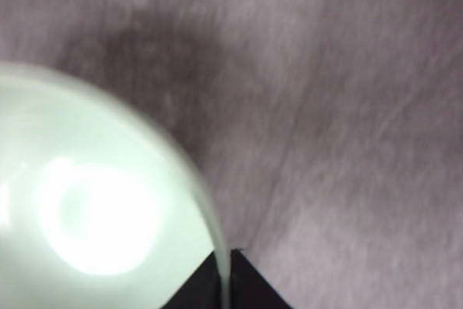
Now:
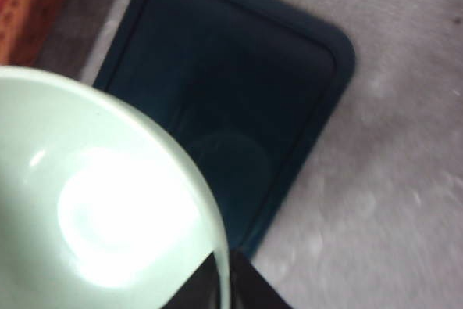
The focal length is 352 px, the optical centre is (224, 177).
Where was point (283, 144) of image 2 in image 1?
out of view
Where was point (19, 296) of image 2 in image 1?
out of view
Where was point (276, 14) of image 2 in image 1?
out of view
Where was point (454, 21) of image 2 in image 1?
out of view
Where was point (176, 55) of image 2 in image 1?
out of view
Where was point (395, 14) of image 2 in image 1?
out of view
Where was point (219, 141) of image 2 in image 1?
out of view
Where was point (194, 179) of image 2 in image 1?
moved
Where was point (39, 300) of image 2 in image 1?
out of view
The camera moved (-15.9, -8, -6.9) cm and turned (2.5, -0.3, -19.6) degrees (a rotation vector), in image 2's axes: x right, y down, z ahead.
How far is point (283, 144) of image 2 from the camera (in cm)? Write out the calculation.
Match in image 1: out of view, so can't triangulate
Estimated depth: about 23.9 cm
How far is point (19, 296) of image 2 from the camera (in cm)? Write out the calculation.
Match in image 1: out of view, so can't triangulate
Estimated depth: about 15.6 cm
